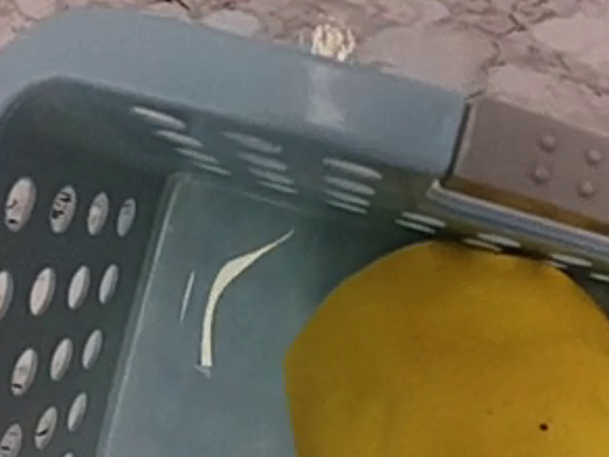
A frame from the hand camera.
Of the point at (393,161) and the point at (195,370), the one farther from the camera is the point at (195,370).
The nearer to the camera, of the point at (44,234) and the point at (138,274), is the point at (44,234).
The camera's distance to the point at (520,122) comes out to 8.7cm.
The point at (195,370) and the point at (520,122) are 11.3cm apart.
